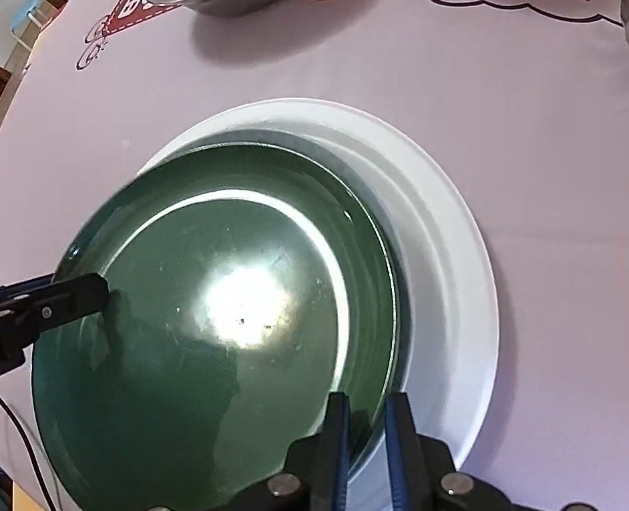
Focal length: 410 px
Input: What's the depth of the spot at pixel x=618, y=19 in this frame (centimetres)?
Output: 16.4
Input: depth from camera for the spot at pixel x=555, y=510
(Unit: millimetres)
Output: 123
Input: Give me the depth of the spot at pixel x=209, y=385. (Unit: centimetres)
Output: 15.6
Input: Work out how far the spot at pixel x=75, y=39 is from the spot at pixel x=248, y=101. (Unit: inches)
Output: 13.5
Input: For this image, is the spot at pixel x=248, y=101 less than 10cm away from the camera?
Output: No
